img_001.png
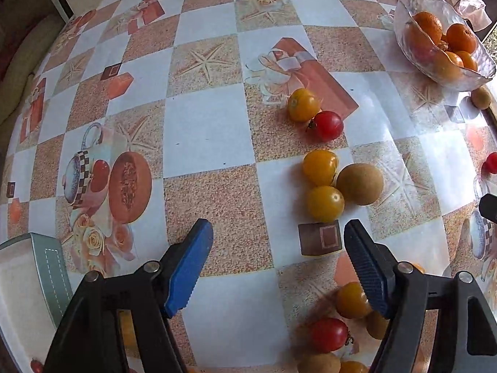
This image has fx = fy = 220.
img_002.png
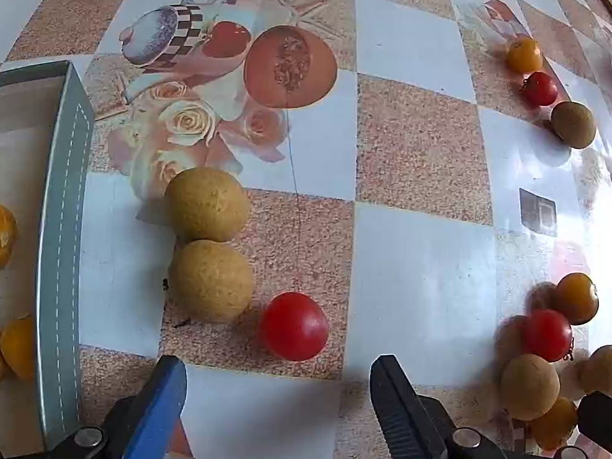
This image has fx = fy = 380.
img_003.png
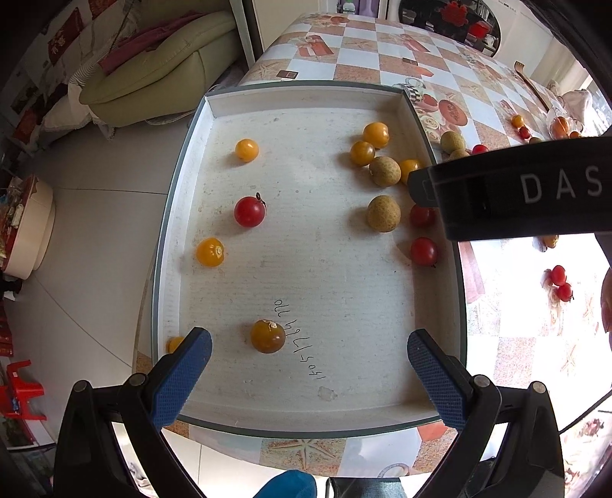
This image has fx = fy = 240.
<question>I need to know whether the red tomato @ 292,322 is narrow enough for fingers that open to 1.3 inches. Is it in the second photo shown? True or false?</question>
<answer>true</answer>
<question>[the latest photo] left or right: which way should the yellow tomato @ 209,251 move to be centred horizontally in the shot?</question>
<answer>right</answer>
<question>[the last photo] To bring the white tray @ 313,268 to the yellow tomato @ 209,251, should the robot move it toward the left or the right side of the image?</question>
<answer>left</answer>
